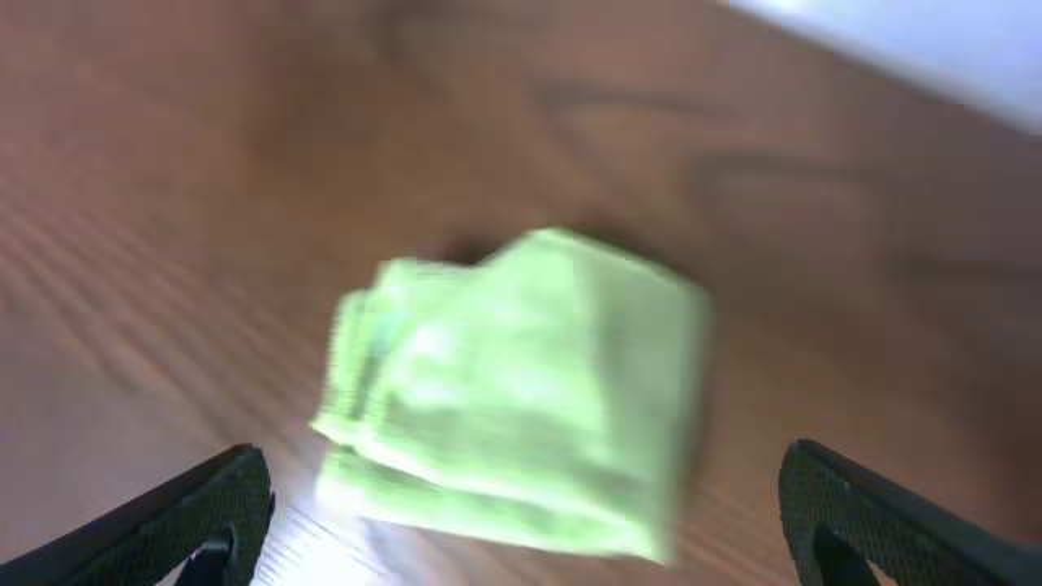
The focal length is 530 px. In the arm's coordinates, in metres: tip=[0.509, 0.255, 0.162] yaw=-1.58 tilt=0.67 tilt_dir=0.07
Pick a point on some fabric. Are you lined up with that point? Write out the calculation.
Fabric: pixel (505, 420)
Going straight down, the gripper lands at: (533, 450)
Offset right in the image ≈ -0.011 m
Offset up in the image ≈ 0.012 m
Image right, in the arm's axes = (cos(yaw), sin(yaw)) = (cos(-1.58), sin(-1.58)) = (-0.009, -1.000)
Image up, in the arm's axes = (-sin(yaw), cos(yaw)) = (1.000, -0.009)
Move = offset right × image right + offset up × image up = -0.011 × (-0.009, -1.000) + 0.012 × (1.000, -0.009) = (0.012, 0.011) m
Goal = tip + move = (0.509, 0.255) + (0.012, 0.011) = (0.521, 0.266) m
Length of the move = √(0.012² + 0.011²) = 0.016 m
Lined up (within 0.02 m)? 0.016 < 0.02, so yes
